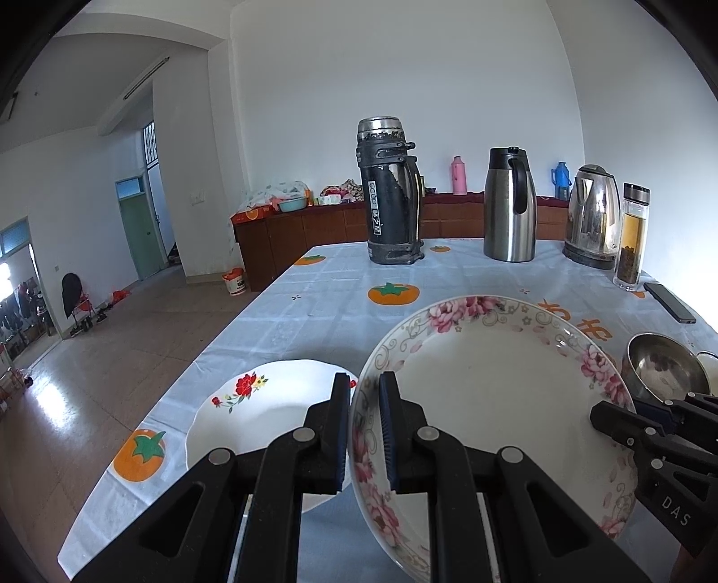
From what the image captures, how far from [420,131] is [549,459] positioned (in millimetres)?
2652

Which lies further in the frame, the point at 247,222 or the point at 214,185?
the point at 214,185

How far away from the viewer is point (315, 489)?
2.53 inches

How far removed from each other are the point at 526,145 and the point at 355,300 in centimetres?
257.6

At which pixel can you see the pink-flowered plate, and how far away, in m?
[494, 390], 0.147 m

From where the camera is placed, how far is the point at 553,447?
0.116m

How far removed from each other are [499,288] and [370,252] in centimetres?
30.3

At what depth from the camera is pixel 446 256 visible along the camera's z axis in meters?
0.617

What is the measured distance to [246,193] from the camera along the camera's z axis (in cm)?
267.8

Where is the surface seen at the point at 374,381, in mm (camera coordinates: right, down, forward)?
(5, 34, 127)

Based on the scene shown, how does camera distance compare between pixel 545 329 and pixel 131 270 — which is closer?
pixel 545 329

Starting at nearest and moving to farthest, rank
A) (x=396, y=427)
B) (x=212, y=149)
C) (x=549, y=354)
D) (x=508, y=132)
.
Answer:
(x=396, y=427)
(x=549, y=354)
(x=508, y=132)
(x=212, y=149)

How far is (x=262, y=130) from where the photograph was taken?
7.789 ft

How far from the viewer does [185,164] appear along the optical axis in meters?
2.663

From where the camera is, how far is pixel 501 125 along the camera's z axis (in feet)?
6.151

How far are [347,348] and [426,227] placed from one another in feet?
6.668

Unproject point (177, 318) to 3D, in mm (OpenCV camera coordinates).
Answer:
(-2012, 100, 2510)

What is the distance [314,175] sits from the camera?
8.316ft
